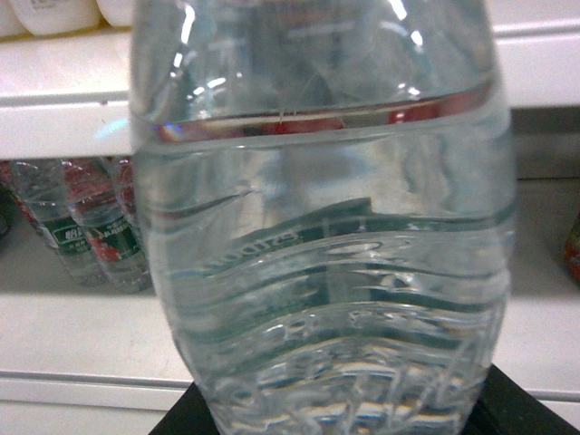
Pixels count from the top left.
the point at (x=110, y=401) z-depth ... 37 centimetres
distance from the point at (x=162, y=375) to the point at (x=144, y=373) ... 2 centimetres
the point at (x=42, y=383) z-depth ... 38 centimetres
